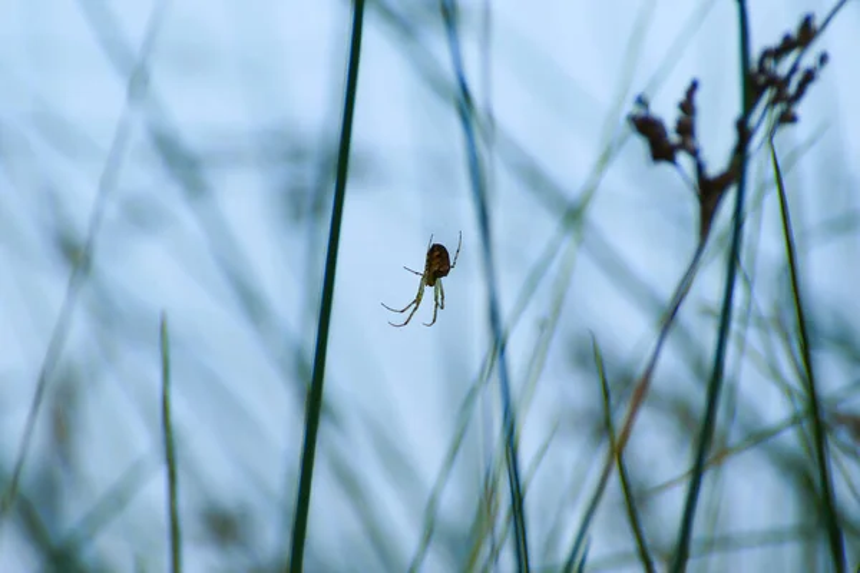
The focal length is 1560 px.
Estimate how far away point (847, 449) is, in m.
0.372
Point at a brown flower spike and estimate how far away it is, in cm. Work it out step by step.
Location: (760, 90)
Endpoints: (657, 162), (817, 33)
Apparent size = sqrt((817 - 657)^2 + (162 - 33)^2) = 206 px
Actual size ≈ 3.9 cm
Distance from the camera = focal length * actual size / apparent size = 1560 * 3.9 / 206 = 29.5 cm
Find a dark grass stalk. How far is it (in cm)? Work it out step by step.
Location: (809, 378)
Endpoints: (770, 142), (839, 567)
Apparent size = sqrt((839 - 770)^2 + (567 - 142)^2) = 431 px
Actual size ≈ 6.8 cm
Distance from the camera = focal length * actual size / apparent size = 1560 * 6.8 / 431 = 24.6 cm
